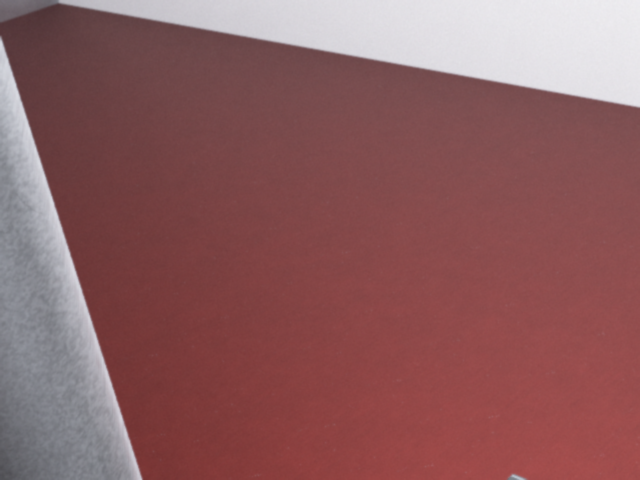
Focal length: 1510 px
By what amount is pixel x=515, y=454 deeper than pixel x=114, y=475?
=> approx. 1.84 m
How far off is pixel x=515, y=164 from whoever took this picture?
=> approx. 3.36 m
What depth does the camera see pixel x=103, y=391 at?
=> approx. 0.39 m
